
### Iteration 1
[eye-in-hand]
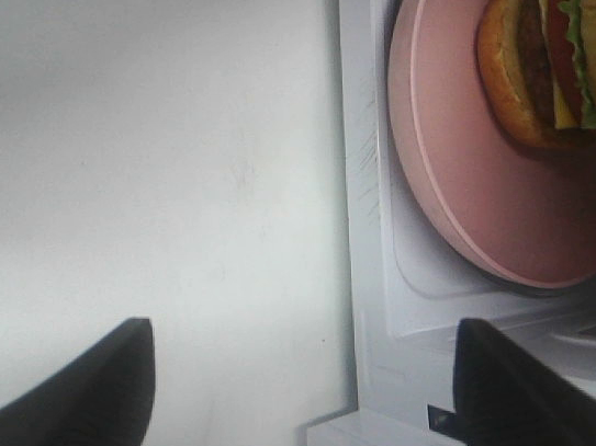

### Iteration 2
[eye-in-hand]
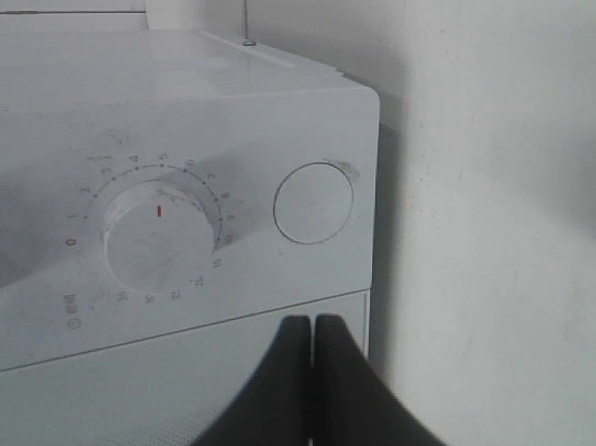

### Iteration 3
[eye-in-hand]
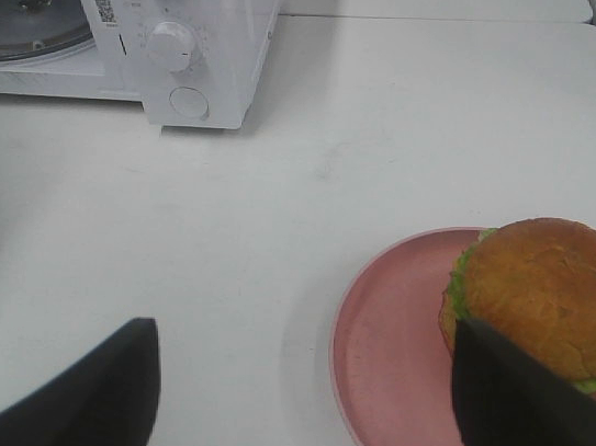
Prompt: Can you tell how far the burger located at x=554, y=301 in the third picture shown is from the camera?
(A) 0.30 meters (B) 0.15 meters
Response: A

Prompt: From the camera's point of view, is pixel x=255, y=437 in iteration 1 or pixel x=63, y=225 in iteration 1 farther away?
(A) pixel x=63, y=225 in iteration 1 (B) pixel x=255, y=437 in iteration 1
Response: B

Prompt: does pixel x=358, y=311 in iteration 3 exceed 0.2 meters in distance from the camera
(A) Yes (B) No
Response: A

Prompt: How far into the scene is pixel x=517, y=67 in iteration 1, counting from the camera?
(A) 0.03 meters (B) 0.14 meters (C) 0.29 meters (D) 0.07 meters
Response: C

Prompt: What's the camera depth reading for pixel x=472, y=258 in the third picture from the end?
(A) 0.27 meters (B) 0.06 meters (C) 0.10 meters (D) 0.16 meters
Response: A

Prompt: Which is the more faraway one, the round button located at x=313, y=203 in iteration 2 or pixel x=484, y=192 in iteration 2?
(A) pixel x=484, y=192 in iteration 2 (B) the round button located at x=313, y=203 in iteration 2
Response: B

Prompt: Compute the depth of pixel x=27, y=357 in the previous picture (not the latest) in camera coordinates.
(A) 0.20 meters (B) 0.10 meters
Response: A

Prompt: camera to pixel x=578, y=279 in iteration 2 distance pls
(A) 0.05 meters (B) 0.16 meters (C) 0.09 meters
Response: B

